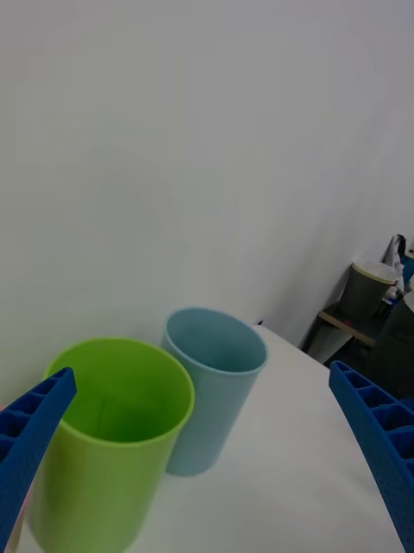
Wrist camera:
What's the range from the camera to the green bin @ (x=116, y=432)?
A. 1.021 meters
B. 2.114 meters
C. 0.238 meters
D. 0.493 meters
D.
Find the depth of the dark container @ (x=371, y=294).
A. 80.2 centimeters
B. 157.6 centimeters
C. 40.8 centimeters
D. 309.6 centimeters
B.
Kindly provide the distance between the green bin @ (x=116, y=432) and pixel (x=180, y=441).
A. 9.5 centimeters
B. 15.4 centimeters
A.
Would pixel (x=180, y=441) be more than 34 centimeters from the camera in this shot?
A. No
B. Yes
B.
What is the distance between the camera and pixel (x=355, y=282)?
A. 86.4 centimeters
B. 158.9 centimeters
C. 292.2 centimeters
B.
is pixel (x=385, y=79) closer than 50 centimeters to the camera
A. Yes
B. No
B.
